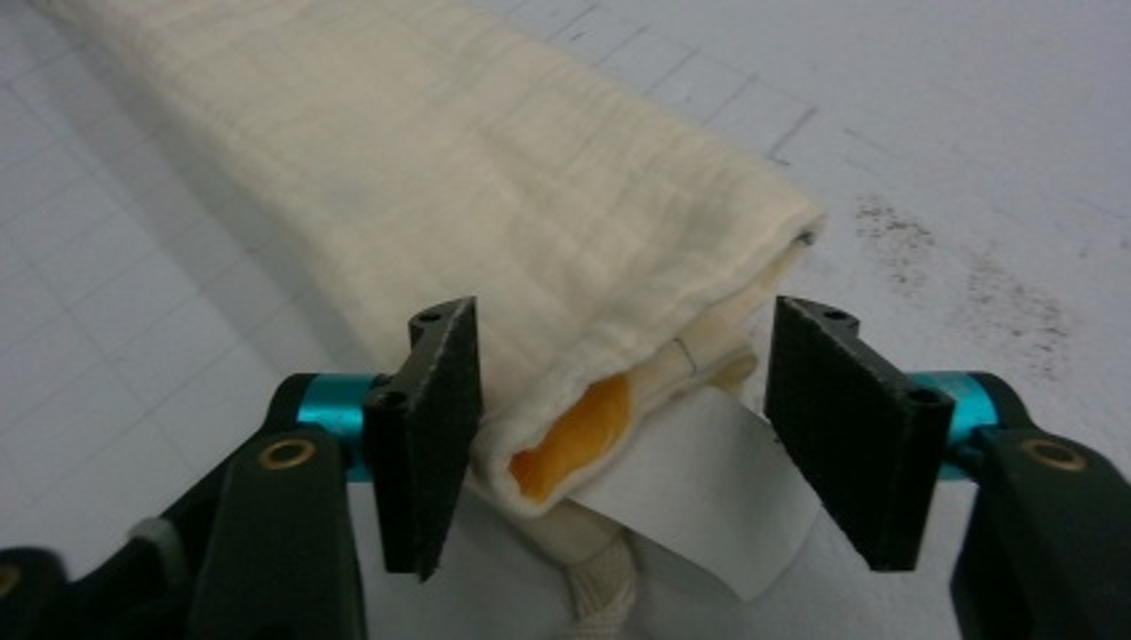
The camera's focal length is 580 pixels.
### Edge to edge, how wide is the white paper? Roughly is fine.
3 cm.

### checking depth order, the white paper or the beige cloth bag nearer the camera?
The white paper.

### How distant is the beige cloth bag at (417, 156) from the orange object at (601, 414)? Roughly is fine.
8 cm.

